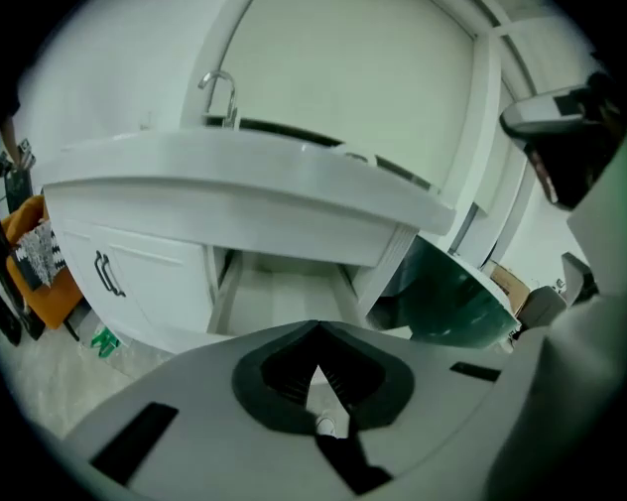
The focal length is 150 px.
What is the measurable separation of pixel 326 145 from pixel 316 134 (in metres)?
0.146

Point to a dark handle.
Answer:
(108, 275)

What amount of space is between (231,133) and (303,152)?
0.237 ft

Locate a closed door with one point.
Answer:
(151, 279)

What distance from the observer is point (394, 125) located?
0.625m

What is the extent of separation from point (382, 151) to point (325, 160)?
32.37 inches

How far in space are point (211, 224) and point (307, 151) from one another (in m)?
0.160

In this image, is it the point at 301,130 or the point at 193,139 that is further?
the point at 301,130

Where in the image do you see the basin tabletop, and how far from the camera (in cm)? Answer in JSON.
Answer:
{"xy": [247, 163], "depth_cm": 12.6}

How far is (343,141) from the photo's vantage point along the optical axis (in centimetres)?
66.3

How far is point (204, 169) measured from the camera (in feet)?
0.394

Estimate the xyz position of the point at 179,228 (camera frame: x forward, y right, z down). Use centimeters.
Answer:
(18.2, -20.4, -3.2)

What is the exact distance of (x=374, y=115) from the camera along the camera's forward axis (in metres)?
0.594

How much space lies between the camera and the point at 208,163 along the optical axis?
11.8cm

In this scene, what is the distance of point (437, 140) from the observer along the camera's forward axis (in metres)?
0.671

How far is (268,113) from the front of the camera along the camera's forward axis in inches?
21.57

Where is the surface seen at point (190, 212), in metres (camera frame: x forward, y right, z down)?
(0.171, -0.170, -0.052)

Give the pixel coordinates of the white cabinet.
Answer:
(175,330)

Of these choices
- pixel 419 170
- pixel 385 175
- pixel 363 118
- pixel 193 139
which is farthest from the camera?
pixel 419 170

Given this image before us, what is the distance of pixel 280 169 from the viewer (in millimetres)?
136

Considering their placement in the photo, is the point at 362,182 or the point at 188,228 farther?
the point at 188,228

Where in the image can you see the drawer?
[283, 295]
